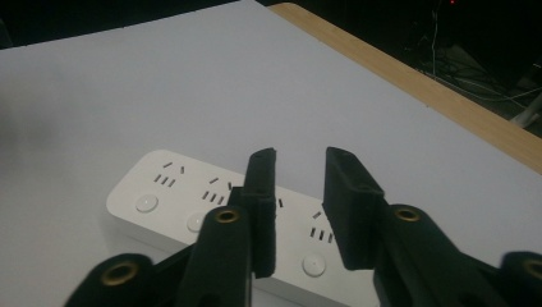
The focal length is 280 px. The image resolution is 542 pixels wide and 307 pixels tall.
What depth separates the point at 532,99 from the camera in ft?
5.036

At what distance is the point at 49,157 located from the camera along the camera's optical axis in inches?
10.39

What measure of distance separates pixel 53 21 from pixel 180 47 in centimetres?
21.0

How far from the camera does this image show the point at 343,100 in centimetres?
34.8

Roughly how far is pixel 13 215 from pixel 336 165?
269mm

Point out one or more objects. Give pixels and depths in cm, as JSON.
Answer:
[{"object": "power strip", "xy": [173, 192], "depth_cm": 21.0}]

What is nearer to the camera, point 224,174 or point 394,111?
point 224,174

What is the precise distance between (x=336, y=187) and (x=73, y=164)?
270 mm

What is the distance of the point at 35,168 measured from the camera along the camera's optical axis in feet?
0.836

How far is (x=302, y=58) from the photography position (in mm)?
411

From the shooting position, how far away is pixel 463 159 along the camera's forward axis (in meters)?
0.290

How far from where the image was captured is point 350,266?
80 mm

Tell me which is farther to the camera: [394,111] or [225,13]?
[225,13]

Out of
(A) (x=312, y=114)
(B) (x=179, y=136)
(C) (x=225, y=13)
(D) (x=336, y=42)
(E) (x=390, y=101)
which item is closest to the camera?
(B) (x=179, y=136)

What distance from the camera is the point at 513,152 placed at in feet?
1.007

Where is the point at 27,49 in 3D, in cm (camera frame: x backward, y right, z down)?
(-38.6, -34.0, -14.6)

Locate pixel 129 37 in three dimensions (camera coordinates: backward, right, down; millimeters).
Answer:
(-426, -217, -178)

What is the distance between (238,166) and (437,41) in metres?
2.039
